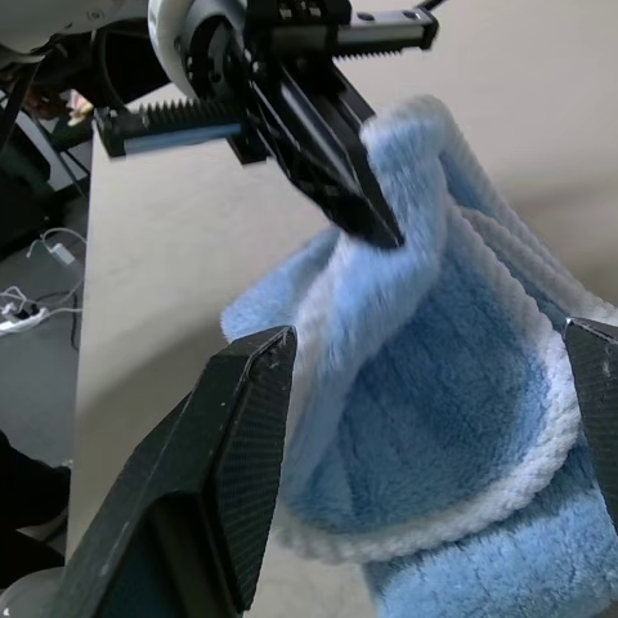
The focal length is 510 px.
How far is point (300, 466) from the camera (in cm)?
12.2
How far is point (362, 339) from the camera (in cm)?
12.3
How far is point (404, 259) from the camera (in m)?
0.124
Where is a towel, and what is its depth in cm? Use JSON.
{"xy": [437, 470], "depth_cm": 13.0}
